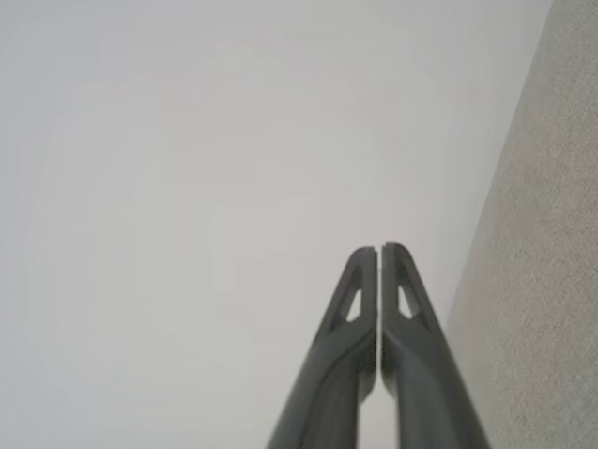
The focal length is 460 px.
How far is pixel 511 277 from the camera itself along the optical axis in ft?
1.143

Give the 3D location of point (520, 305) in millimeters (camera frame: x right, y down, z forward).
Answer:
(160, 60, 324)

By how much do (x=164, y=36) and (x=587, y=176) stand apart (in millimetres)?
423

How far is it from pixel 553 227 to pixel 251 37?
35.2 centimetres

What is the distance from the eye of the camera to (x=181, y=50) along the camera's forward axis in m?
0.492

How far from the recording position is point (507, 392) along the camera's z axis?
1.093ft

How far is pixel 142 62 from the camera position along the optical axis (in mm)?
501

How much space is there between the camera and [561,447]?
10.06 inches

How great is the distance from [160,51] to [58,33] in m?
0.102

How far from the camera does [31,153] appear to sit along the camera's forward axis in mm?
558

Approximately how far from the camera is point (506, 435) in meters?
0.329

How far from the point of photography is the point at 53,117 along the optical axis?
0.536m

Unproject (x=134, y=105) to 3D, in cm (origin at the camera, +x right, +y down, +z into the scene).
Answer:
(-17.7, -13.0, 52.4)

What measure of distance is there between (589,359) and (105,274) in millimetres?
571

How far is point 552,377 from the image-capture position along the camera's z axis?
0.883 feet

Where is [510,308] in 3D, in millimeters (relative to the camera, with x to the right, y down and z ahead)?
(161, 65, 343)
